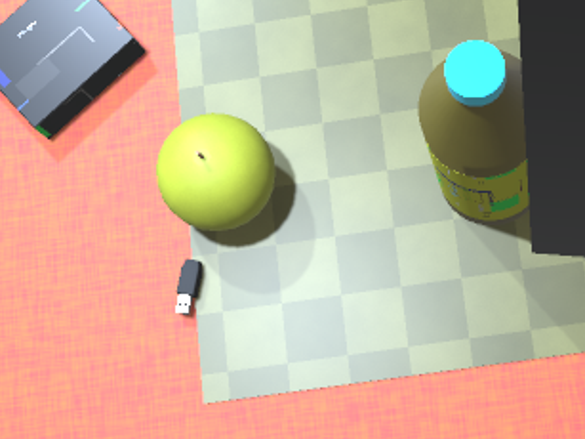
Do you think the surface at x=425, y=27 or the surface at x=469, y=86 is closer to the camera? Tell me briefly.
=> Closer: the surface at x=469, y=86
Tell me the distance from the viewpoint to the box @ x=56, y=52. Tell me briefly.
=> The box @ x=56, y=52 sits about 33.1 in away.
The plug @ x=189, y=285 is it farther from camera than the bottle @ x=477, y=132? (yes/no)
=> yes
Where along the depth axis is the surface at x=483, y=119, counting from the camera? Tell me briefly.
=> 24.7 in from the camera.
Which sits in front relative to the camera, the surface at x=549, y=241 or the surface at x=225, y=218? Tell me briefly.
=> Going with the surface at x=549, y=241.
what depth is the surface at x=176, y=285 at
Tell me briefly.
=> 32.1 in, roughly.
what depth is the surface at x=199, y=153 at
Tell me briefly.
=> The surface at x=199, y=153 sits about 29.5 in away.
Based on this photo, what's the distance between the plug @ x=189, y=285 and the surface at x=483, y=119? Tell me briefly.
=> About 10.1 in apart.
